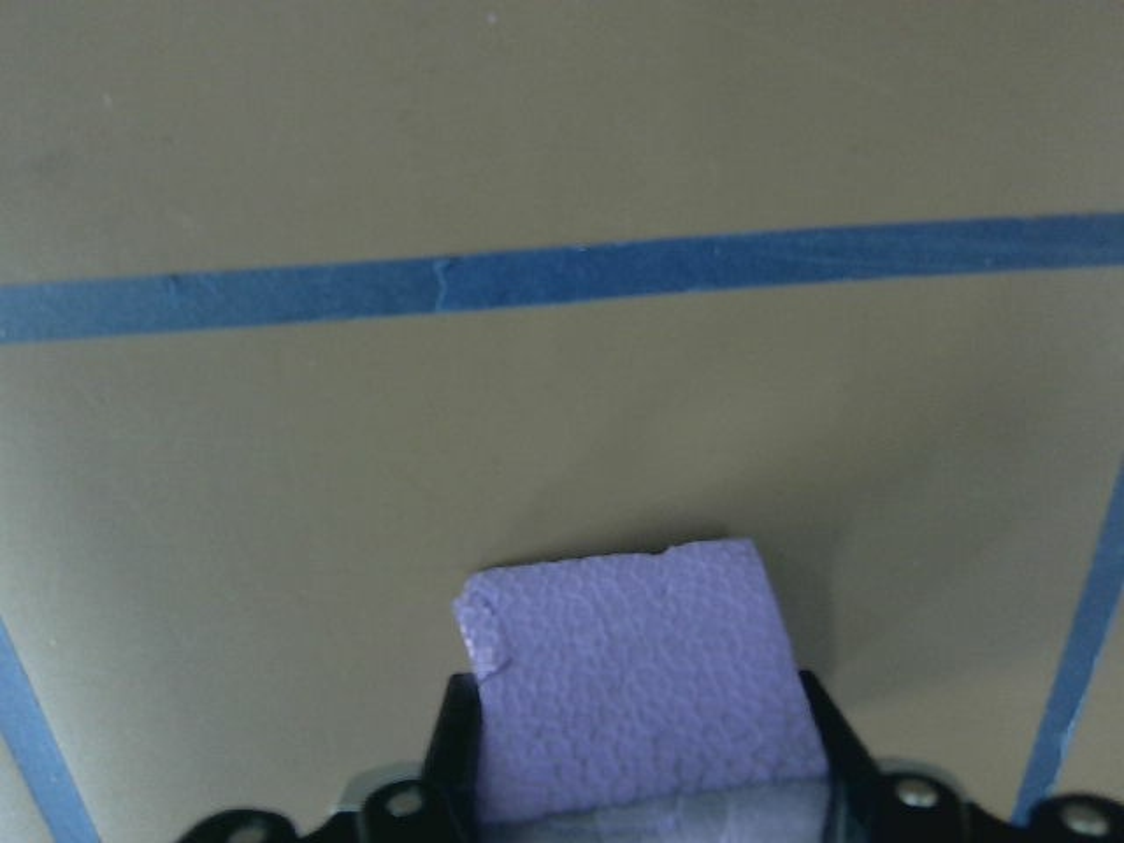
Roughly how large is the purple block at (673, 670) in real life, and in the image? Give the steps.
Real size ≈ 5.3 cm
Edge pixels: (482, 698), (790, 654)
Size in pixels = sqrt((790 - 482)^2 + (698 - 654)^2) = 311 px
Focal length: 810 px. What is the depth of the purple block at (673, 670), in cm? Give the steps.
Depth = focal length * real size / size in pixels = 810 * 5.3 / 311 = 13.8 cm
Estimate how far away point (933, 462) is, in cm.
16.8
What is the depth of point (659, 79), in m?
0.130
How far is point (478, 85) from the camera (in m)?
0.128
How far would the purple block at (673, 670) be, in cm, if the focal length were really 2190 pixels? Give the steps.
Depth = focal length * real size / size in pixels = 2190 * 5.3 / 311 = 37.3 cm
